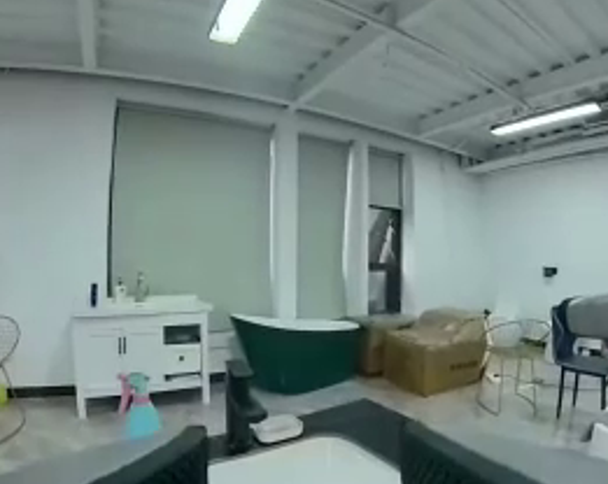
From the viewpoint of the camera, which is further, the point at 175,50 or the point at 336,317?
the point at 336,317

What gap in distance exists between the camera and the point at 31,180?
2376 millimetres

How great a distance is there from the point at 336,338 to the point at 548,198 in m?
3.501

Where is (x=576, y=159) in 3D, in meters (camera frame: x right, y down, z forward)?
(3.472, -1.097, 3.801)

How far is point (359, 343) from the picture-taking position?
318.1 centimetres

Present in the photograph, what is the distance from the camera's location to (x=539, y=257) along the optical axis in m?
4.204

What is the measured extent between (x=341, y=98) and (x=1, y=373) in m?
3.950

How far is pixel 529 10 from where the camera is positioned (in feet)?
6.300

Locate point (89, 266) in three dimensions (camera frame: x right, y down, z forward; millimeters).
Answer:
(-1730, 183, 2578)

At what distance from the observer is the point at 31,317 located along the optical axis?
2.292m

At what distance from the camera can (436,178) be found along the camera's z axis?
4.562 metres

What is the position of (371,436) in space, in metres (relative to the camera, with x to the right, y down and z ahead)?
(0.152, 0.435, 0.713)

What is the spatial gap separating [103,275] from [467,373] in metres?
3.227

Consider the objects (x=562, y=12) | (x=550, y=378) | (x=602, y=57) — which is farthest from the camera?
(x=550, y=378)

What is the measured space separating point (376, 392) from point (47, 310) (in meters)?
2.762

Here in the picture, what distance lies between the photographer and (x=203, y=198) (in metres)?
3.172

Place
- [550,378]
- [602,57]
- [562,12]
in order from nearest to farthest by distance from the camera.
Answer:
[562,12], [602,57], [550,378]

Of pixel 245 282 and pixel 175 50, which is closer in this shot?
pixel 175 50

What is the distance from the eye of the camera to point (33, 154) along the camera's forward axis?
239.1 cm

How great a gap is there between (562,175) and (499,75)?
2.047m

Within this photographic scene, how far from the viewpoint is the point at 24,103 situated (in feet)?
7.698

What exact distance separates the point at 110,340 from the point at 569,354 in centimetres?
333.4

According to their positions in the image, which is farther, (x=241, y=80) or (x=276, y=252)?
(x=276, y=252)
